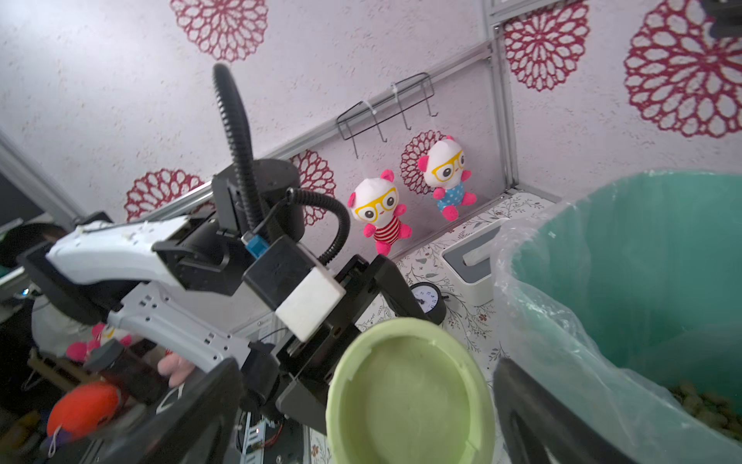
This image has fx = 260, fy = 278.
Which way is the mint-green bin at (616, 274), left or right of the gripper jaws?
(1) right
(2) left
1

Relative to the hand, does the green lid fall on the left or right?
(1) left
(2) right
2

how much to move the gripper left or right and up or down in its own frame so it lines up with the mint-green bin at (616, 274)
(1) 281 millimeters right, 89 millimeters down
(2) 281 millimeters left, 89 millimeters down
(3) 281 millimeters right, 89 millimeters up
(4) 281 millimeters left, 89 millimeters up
1

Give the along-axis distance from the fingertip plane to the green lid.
9 millimeters.

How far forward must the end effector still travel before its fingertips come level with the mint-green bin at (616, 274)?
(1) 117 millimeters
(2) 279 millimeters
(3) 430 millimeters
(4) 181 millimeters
4

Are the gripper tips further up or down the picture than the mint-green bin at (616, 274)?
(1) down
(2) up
1

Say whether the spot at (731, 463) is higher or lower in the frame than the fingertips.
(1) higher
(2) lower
2

